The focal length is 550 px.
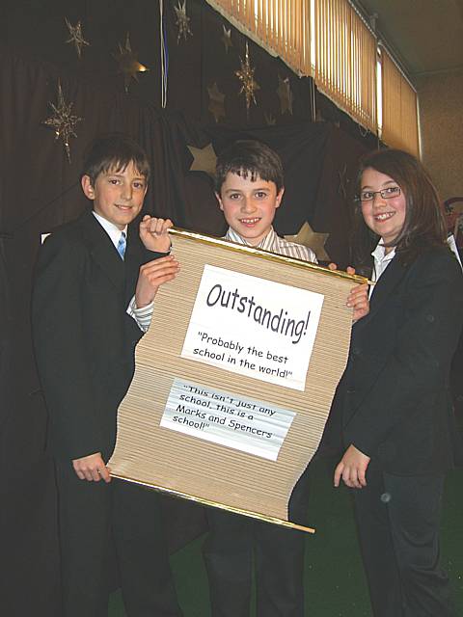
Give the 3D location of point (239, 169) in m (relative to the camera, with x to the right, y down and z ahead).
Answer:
(0.03, -0.45, 1.77)

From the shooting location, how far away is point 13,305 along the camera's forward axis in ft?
6.46

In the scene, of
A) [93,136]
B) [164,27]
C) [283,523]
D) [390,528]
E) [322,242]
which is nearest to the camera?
[283,523]

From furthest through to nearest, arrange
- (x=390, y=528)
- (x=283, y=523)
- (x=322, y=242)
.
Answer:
1. (x=322, y=242)
2. (x=390, y=528)
3. (x=283, y=523)

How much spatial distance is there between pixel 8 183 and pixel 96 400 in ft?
2.71

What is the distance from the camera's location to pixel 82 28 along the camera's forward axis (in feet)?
7.45

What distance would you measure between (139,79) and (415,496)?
2.18m

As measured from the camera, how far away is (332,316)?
1392mm

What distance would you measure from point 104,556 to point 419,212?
143 cm

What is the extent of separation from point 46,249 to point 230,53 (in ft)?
7.70

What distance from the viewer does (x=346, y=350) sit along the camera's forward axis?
4.57ft

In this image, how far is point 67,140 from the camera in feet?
6.96

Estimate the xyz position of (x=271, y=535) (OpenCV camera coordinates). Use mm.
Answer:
(122, 690, 1677)

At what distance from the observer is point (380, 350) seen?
1589 millimetres

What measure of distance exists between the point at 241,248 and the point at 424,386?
621 mm

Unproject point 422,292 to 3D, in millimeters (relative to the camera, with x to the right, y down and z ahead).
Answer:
(518, -43, 1491)

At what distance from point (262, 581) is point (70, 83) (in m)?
1.89

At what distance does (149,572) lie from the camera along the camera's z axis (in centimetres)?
191

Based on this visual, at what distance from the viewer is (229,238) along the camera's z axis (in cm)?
180

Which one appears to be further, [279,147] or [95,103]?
[279,147]

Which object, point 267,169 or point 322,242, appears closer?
point 267,169

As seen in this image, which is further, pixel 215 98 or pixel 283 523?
pixel 215 98

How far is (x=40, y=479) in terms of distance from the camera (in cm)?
207
